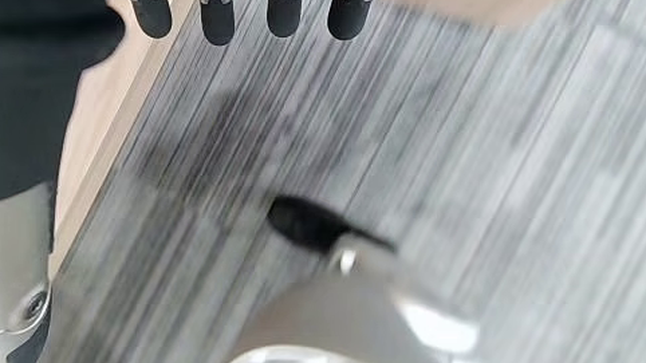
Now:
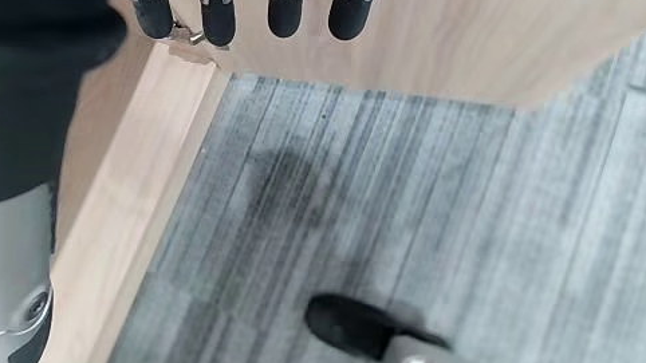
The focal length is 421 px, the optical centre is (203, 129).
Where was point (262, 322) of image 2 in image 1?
[226, 219]
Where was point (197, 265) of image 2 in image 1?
[165, 164]
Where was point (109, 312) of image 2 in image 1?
[74, 203]
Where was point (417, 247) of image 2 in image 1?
[380, 157]
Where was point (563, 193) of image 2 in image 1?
[520, 116]
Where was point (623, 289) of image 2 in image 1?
[556, 206]
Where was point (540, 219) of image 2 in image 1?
[495, 138]
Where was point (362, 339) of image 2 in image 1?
[320, 237]
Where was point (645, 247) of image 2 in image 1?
[582, 170]
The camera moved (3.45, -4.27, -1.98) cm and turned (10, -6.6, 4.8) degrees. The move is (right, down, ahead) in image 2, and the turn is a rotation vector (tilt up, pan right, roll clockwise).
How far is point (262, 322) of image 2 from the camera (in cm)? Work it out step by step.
Match in image 1: (226, 219)
Lens distortion: small
Without the rotation = (226, 219) rotated by (-10, 6.6, -4.8) degrees = (289, 297)
Parallax in x = 289 - 262 = 27 px
Pixels from centre = 289 - 203 = 86 px
Depth = (focal length * move right - pixels from centre * move ahead) / parallax = (421 * 3.45 - 86 * (-1.98)) / 27 = (1452.45 - (-170.28)) / 27 = 1622.73 / 27 = 60.1 cm
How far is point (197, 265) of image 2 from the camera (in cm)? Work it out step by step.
Match in image 1: (165, 164)
Lens distortion: small
Without the rotation = (165, 164) rotated by (-10, 6.6, -4.8) degrees = (220, 241)
Parallax in y = 241 - 265 = -24 px
Pixels from centre = 241 - 129 = 112 px
Depth = (focal length * move down - pixels from centre * move ahead) / parallax = (421 * (-4.27) - 112 * (-1.98)) / (-24) = (-1797.67 - (-221.76)) / (-24) = -1575.91 / (-24) = 65.7 cm
